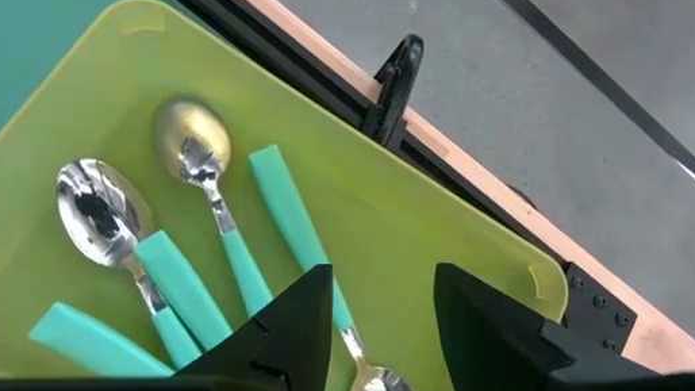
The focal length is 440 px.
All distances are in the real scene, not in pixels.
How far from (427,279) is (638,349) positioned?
16.9 centimetres

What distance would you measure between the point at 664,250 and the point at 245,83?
160.7 centimetres

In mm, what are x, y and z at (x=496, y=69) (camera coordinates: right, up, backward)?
(456, 382, -1350)

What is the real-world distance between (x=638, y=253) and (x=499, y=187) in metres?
1.357

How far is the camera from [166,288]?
0.217 meters

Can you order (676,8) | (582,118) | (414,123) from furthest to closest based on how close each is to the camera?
(676,8) → (582,118) → (414,123)

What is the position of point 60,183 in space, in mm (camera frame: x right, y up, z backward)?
(-133, 6, -204)

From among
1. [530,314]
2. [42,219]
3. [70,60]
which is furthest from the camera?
[42,219]

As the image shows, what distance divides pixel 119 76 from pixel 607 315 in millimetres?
312

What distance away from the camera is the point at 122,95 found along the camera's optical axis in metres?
0.231

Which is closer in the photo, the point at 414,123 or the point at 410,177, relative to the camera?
the point at 410,177

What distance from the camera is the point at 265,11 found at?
0.260 metres

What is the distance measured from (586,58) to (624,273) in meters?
0.709

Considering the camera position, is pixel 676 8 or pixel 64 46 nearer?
pixel 64 46

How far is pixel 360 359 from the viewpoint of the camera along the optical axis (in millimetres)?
239

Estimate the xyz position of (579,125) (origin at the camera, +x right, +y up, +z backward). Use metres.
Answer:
(0.738, 0.223, -1.395)

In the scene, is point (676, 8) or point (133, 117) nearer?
point (133, 117)

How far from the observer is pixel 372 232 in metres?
0.261

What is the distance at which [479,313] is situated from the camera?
7.8cm

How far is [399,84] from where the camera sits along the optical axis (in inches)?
9.80

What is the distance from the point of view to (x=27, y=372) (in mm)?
206

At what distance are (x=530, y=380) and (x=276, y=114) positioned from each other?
0.614ft

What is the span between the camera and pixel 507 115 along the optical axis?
1325 mm
